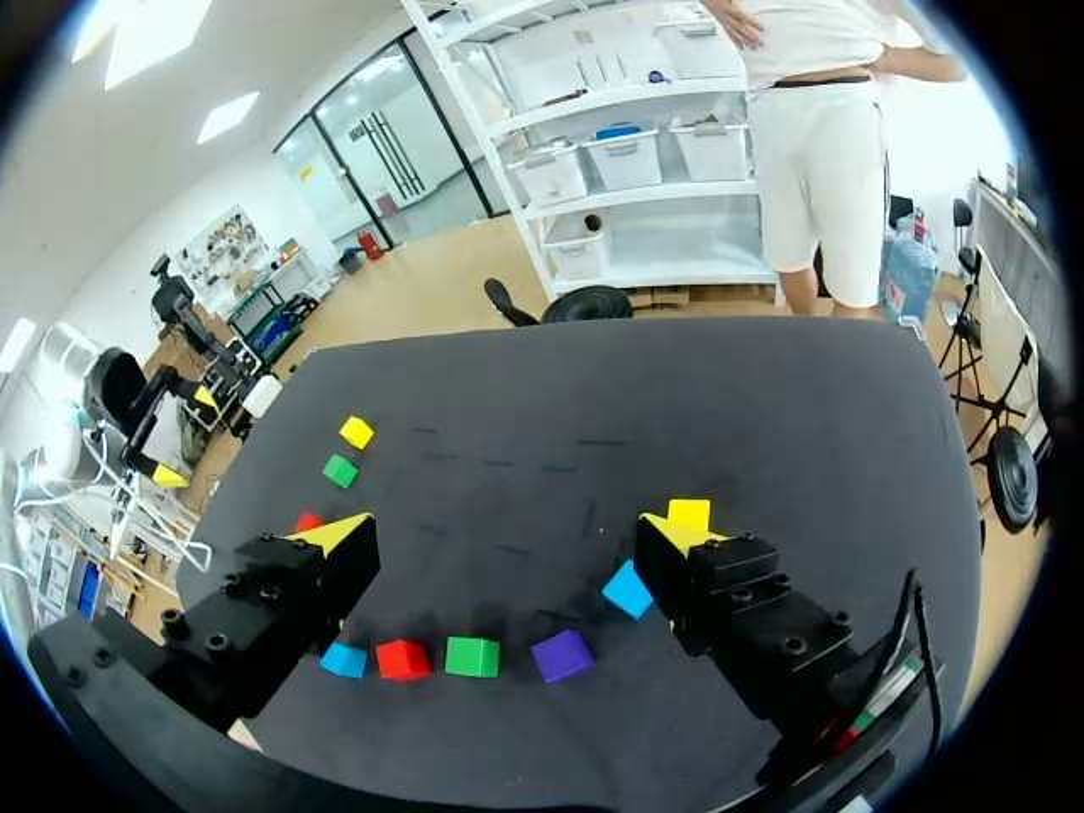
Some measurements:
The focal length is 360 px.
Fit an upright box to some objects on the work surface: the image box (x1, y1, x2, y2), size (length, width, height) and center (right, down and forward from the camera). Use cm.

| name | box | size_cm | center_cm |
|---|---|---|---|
| green cube | [445, 637, 500, 678] | [3.2, 3.1, 3.2] | [-4.5, 19.0, 21.7] |
| red cube | [376, 640, 432, 681] | [3.8, 3.3, 3.1] | [-10.6, 21.4, 22.4] |

